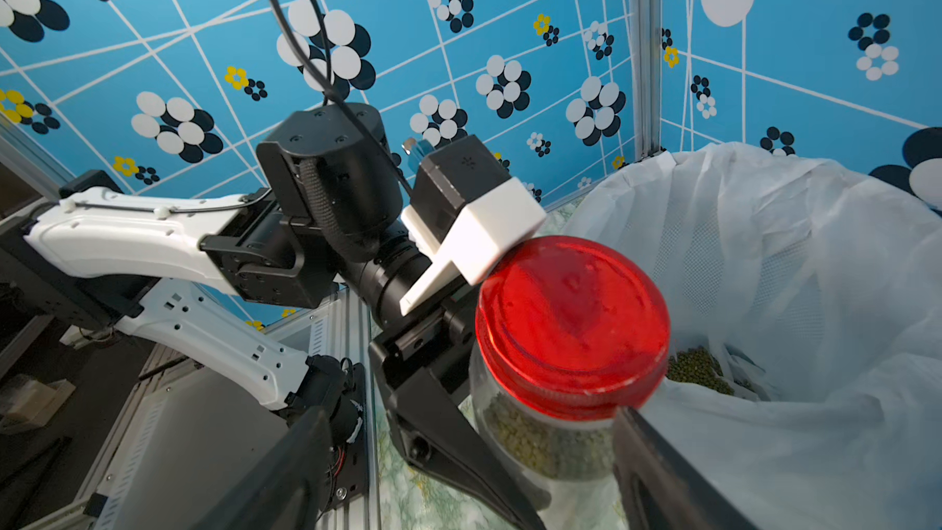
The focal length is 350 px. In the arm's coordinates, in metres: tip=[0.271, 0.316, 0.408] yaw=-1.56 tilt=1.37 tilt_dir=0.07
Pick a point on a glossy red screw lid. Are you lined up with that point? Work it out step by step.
Glossy red screw lid: at (572, 322)
Going straight down, the gripper lands at: (506, 499)
Gap right in the image ~ 0.034 m
Gap up in the image ~ 0.025 m
Image right, in the arm's axes = (cos(yaw), sin(yaw)) = (cos(-1.56), sin(-1.56)) = (0.011, -1.000)
Image up, in the arm's axes = (-sin(yaw), cos(yaw)) = (1.000, 0.011)
Move = gap right * image right + gap up * image up = 0.034 * (0.011, -1.000) + 0.025 * (1.000, 0.011) = (0.025, -0.034) m
New position = tip + move = (0.271, 0.316) + (0.025, -0.034) = (0.296, 0.282) m
Distance to move = sqrt(0.025**2 + (-0.034)**2) = 0.042 m
Lined up (within 0.02 m)? 0.042 >= 0.02, so no
